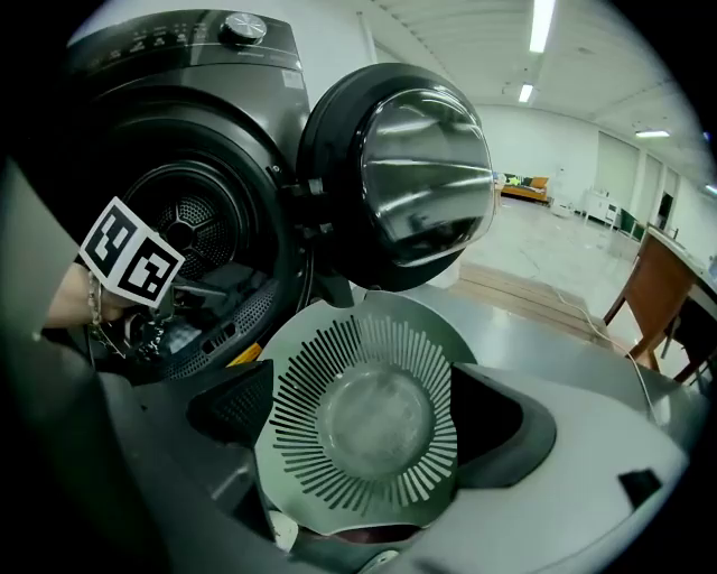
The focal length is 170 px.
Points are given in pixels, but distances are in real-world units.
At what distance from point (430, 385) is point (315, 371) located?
0.868ft

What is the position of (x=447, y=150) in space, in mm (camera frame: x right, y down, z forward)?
(152, -225, 220)

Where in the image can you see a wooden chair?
[662,302]

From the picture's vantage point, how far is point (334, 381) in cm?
42.1

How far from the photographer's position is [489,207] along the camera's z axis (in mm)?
295

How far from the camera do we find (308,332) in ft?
1.064

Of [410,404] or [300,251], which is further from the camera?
[410,404]

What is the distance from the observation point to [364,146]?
179mm

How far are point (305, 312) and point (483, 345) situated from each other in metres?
0.546

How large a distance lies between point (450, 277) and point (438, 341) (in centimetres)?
68.8

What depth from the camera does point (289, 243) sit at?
10.61 inches

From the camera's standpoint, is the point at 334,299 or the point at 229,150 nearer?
the point at 229,150

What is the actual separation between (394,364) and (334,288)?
0.855 feet

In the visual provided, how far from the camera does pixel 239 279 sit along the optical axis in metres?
0.290

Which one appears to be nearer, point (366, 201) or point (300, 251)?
point (366, 201)

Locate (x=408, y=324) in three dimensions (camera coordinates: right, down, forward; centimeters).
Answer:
(9.9, 7.9, 31.4)

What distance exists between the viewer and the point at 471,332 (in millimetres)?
503

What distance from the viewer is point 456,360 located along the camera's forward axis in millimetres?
220
